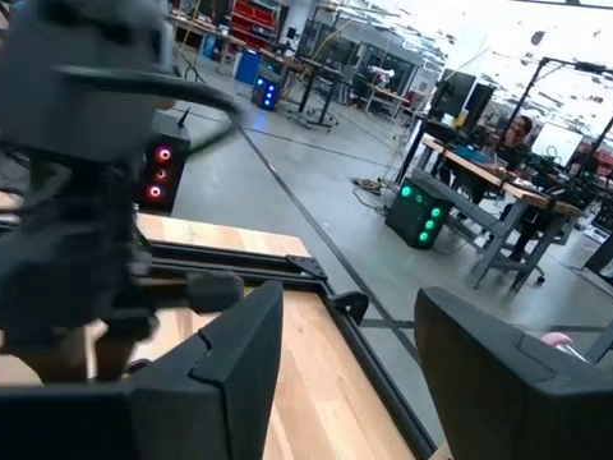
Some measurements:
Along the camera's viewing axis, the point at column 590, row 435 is 4.7 centimeters out.
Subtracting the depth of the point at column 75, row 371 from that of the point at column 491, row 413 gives -17.2 centimeters.
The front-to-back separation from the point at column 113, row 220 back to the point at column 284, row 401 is 25.8 centimeters.
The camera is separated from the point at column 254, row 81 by 583.3 centimeters.
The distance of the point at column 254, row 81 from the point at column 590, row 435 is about 620.8 centimeters.
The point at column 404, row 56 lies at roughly 548.6 centimeters from the camera.
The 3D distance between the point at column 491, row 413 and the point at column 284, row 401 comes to 44.0 centimeters.
